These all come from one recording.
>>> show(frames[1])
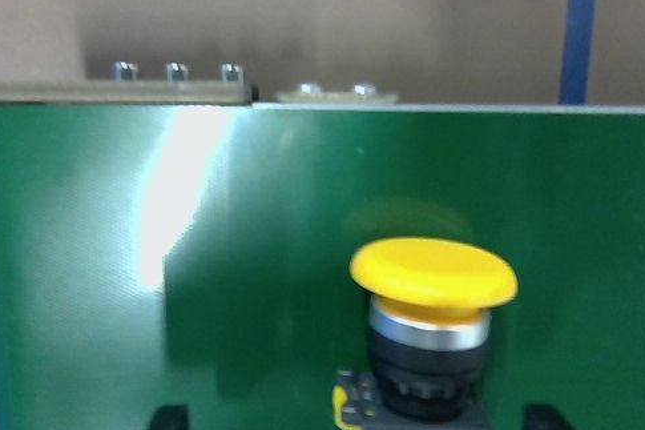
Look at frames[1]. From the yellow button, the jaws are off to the left as seen in the photo.
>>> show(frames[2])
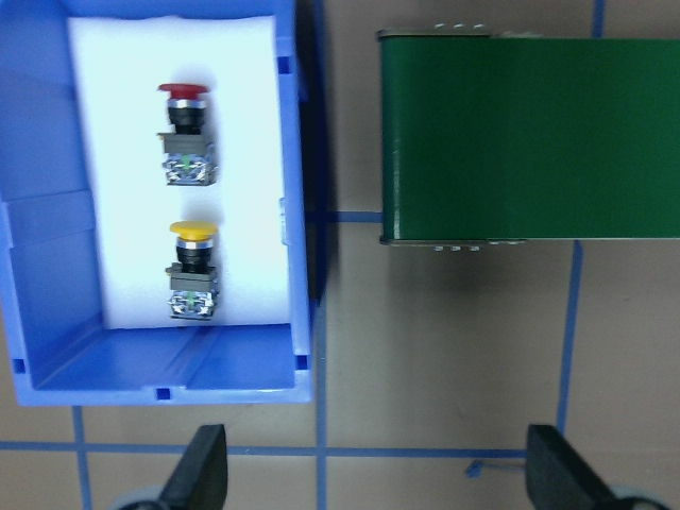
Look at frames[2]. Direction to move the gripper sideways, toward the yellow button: left.
